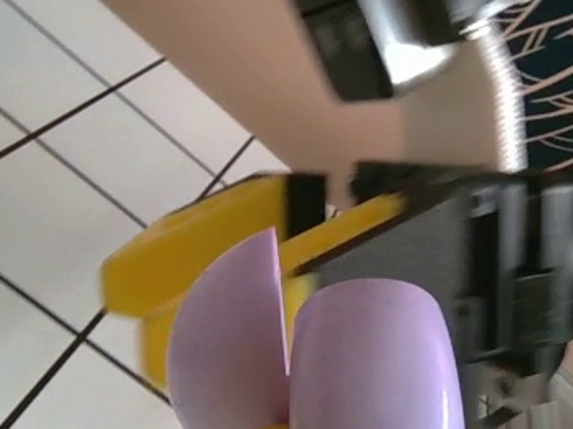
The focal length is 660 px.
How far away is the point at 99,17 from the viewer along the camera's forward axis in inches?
22.02

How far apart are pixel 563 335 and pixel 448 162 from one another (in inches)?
2.37

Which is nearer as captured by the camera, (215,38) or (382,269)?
(382,269)

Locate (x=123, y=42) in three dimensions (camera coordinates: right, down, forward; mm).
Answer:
(-132, -141, 557)

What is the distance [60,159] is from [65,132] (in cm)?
2.7

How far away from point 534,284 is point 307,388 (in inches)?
3.75

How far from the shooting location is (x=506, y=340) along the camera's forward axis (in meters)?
0.149

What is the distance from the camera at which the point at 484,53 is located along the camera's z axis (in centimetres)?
17.1

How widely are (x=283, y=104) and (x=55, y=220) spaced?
316 mm

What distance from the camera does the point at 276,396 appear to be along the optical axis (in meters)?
0.087

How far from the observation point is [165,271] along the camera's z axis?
0.637 feet

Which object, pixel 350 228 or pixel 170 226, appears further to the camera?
pixel 170 226

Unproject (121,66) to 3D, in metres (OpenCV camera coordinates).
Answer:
(-0.127, -0.115, 0.531)

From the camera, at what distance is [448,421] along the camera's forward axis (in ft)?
0.222

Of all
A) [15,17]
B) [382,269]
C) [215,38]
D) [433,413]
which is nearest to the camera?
[433,413]

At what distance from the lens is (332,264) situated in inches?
4.98

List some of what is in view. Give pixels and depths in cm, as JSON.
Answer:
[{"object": "lavender charging case", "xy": [377, 423], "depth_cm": 6.6}, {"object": "lid", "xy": [228, 337], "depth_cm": 9.2}]

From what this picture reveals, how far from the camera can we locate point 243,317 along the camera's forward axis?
91 millimetres
